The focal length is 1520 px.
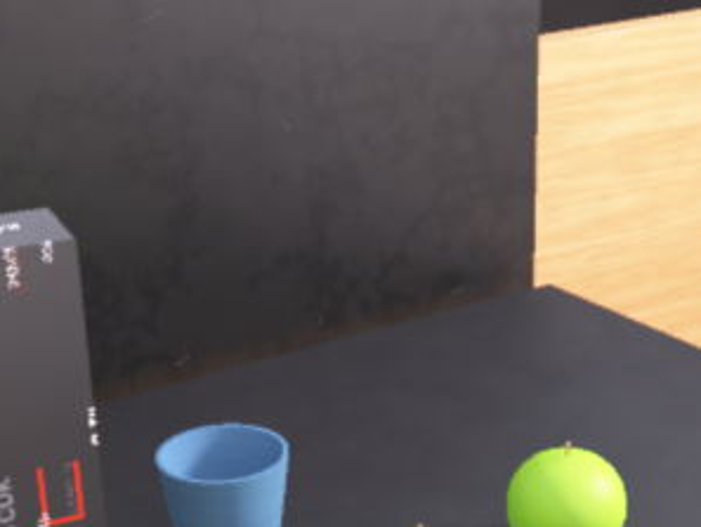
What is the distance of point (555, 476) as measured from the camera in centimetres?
98.5

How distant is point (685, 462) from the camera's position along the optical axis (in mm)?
1148

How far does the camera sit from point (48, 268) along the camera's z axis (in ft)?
2.331

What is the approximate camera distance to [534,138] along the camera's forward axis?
1520 millimetres
